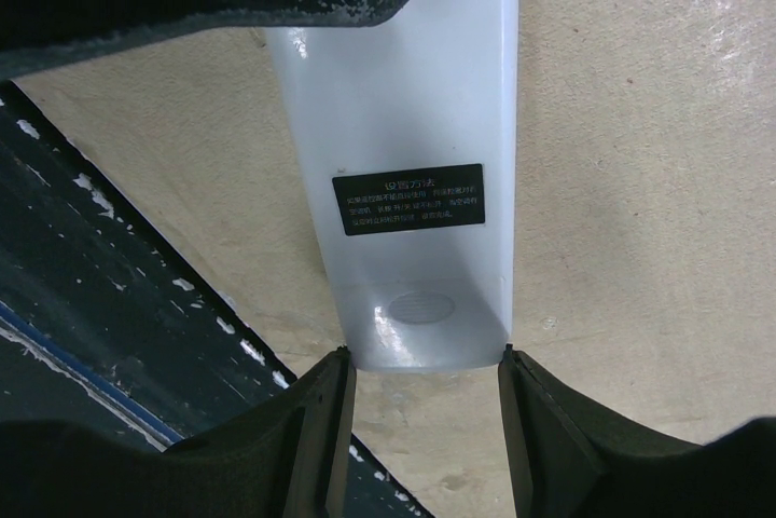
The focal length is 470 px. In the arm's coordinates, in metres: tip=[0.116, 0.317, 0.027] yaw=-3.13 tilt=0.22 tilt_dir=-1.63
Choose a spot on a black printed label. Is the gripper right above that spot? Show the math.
Black printed label: at (418, 199)
Where the gripper would land: (429, 348)
Gap right in the image ~ -0.002 m
Gap up in the image ~ 0.054 m
Image right, in the arm's axes = (cos(yaw), sin(yaw)) = (cos(-3.13), sin(-3.13)) = (-1.000, -0.012)
Image up, in the arm's axes = (-sin(yaw), cos(yaw)) = (0.012, -1.000)
Move = gap right * image right + gap up * image up = -0.002 * (-1.000, -0.012) + 0.054 * (0.012, -1.000) = (0.003, -0.054) m
New position = tip + move = (0.116, 0.317) + (0.003, -0.054) = (0.119, 0.263) m
Length of the move = sqrt(0.003**2 + (-0.054)**2) = 0.054 m
Lined up (within 0.02 m)? 0.054 >= 0.02, so no
